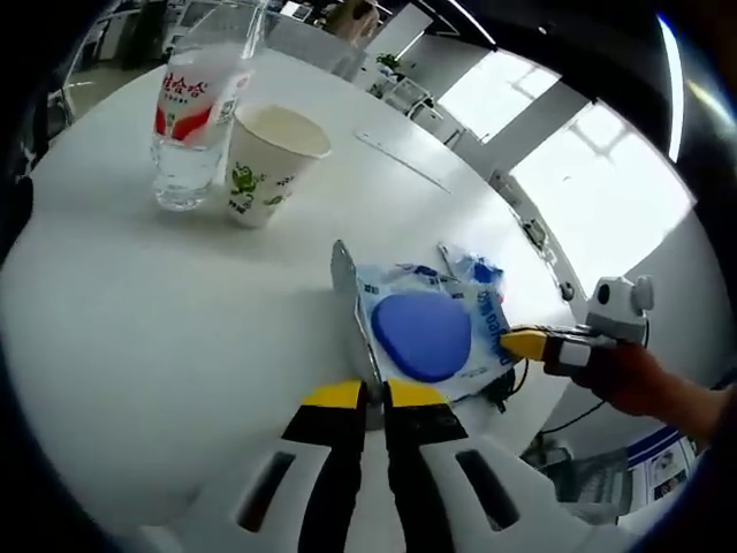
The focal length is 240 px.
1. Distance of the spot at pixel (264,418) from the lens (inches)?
4.4
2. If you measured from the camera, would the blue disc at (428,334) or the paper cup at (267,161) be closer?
paper cup
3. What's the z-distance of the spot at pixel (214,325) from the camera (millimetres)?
122
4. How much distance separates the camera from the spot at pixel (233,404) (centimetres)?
10.5
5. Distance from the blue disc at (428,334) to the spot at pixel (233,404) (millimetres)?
154
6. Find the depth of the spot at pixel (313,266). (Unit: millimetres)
195
